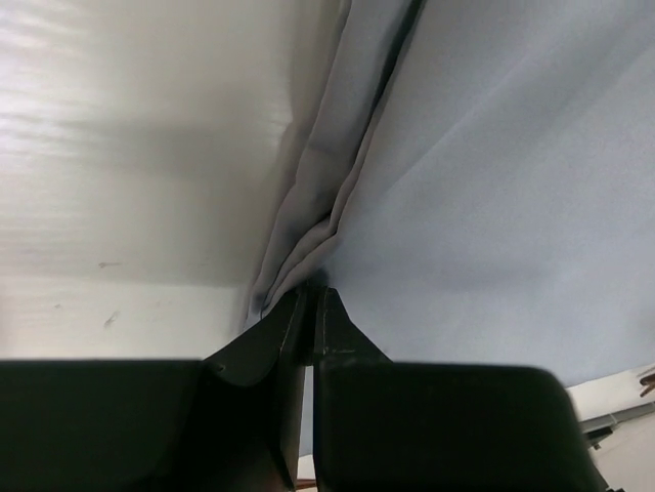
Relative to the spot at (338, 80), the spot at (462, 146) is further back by 2.7 centimeters.
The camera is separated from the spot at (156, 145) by 9.5 centimeters.
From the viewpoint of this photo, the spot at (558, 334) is 24.4 centimeters away.
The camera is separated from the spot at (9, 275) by 10.7 centimeters.
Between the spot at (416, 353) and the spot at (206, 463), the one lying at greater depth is the spot at (416, 353).
